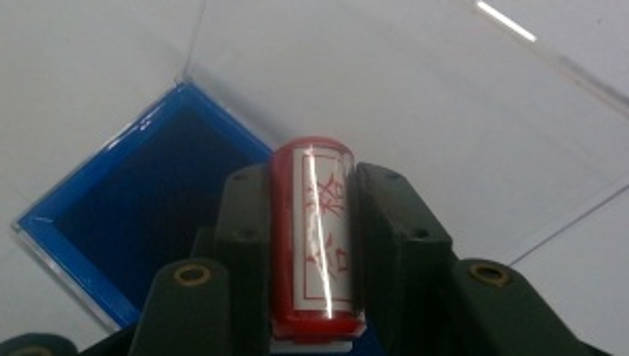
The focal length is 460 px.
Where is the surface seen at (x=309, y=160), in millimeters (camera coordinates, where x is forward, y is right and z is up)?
(105, -1, 4)

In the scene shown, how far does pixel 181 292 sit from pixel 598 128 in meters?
0.229

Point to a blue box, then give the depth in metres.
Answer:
(133, 199), 0.158 metres

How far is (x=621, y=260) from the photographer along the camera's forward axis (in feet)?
0.674

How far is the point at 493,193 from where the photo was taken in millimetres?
205

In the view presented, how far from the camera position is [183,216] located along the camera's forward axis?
16.0 cm

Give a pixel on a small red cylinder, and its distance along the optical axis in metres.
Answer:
(311,241), 0.095 metres

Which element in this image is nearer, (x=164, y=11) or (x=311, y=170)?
(x=311, y=170)

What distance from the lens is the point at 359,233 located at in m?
0.099

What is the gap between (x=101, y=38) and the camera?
19.8cm

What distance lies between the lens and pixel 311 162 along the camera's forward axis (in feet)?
0.345

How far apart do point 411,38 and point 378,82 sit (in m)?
0.033

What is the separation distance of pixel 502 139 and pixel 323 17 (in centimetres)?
10.2

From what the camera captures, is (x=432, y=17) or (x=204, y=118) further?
(x=432, y=17)

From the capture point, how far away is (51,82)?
0.609 feet

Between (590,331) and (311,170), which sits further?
(590,331)

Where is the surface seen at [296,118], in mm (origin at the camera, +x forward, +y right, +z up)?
(201, -8, 26)

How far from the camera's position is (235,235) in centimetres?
7.8

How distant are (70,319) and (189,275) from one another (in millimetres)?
110
